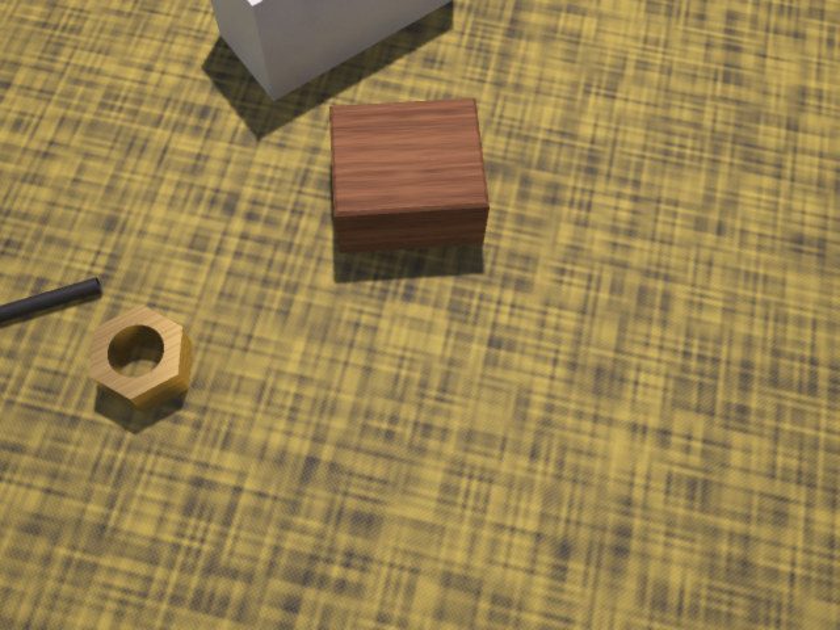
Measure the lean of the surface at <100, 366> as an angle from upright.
~90 degrees
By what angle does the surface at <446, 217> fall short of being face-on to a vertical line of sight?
~90 degrees
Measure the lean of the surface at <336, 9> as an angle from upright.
~0 degrees
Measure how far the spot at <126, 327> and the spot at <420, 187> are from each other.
~4 inches
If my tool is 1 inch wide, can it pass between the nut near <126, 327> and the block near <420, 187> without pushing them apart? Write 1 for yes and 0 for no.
1
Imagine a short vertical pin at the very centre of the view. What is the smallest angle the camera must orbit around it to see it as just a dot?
~23 degrees
